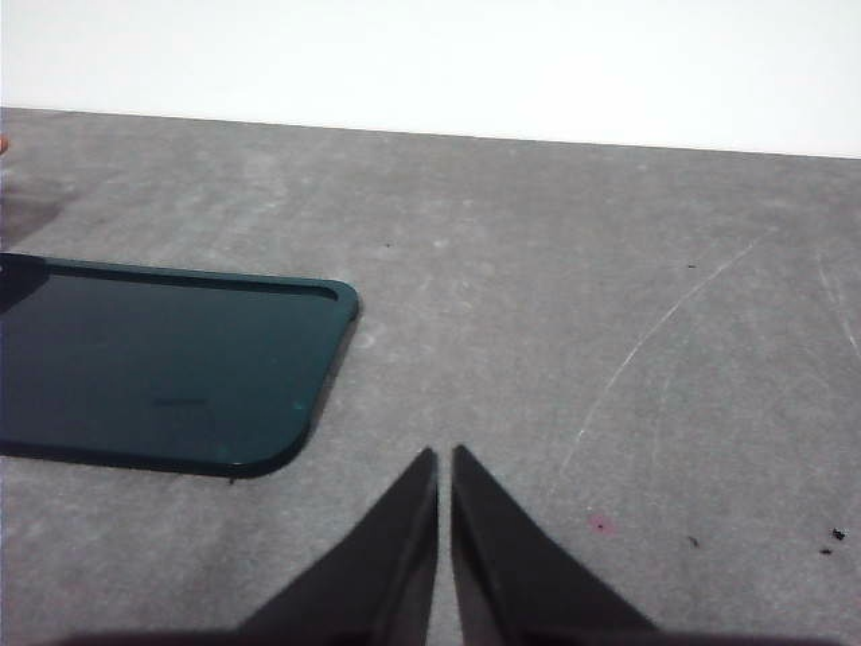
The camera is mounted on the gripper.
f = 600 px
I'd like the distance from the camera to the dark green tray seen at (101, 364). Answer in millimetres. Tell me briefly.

It's about 325 mm away.

